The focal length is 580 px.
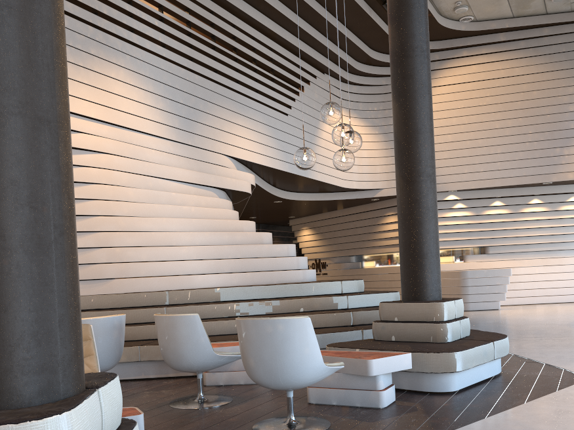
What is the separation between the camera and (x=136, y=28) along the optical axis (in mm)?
7421

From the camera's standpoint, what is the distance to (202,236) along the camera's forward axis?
7300 millimetres

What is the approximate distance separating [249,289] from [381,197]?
7376mm

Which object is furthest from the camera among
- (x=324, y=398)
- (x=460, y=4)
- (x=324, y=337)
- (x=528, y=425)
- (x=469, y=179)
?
(x=469, y=179)

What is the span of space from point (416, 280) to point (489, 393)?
126 cm

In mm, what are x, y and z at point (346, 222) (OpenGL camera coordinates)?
(1628, -217, -15884)

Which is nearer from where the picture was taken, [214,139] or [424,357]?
[424,357]

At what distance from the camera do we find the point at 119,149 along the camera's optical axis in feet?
22.7

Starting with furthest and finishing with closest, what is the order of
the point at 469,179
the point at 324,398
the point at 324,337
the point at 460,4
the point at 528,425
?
the point at 469,179 → the point at 460,4 → the point at 324,337 → the point at 324,398 → the point at 528,425

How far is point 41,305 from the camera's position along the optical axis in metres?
1.52

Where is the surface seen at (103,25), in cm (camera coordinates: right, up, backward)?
(-211, 217, -693)

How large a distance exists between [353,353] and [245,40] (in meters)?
6.72

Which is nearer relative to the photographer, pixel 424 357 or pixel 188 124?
pixel 424 357

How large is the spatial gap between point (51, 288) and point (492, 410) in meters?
3.37

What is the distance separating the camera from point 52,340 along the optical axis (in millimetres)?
1532

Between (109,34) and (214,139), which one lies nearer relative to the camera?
(109,34)

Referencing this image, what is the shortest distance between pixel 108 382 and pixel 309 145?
1000 cm

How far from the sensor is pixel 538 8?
485 inches

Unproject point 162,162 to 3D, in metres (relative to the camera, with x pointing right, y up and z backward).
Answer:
(-1.61, 0.67, -7.57)

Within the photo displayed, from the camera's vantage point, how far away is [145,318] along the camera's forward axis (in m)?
6.41

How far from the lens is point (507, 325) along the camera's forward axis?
938 cm

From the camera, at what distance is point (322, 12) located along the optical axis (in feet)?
35.3

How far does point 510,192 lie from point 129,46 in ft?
30.5
